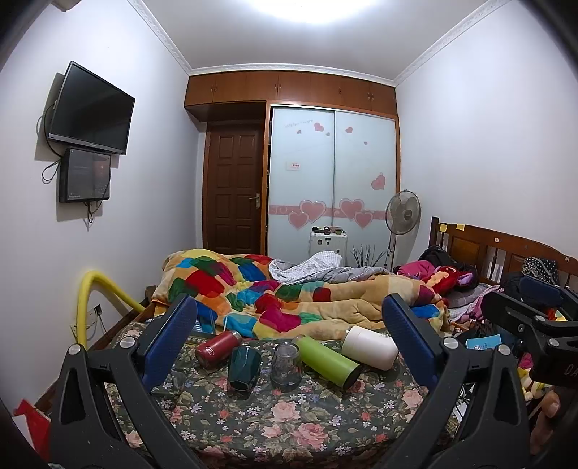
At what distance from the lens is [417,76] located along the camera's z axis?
1.603m

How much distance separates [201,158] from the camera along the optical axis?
9.219 ft

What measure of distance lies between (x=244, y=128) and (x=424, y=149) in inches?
89.07

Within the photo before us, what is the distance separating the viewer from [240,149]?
9.250ft

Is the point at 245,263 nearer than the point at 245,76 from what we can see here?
Yes

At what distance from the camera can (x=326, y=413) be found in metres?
0.319

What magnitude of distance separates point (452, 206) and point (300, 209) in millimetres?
1525

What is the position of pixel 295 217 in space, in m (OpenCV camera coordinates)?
(0.066, -0.157, 2.391)

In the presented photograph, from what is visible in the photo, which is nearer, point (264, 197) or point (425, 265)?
point (425, 265)

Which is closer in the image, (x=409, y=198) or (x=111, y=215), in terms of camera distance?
(x=111, y=215)

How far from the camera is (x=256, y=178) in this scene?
2.878 meters

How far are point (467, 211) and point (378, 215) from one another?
1186 millimetres

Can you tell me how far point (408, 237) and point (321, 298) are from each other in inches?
65.09

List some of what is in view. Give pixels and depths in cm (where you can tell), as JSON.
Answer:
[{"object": "white tumbler", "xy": [369, 347], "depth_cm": 43.4}, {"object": "yellow pipe", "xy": [82, 303]}, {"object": "patchwork quilt", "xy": [289, 292], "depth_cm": 102.3}, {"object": "floral-cloth table", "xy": [289, 419], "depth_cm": 30.9}, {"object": "clear glass", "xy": [286, 365]}, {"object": "dark green faceted cup", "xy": [244, 367], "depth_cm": 38.5}]

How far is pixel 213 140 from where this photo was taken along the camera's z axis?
2.791 metres

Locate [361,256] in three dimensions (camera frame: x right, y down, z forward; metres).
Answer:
(0.814, 0.277, 2.422)

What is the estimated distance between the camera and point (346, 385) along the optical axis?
370mm

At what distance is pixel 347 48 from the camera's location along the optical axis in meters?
1.590
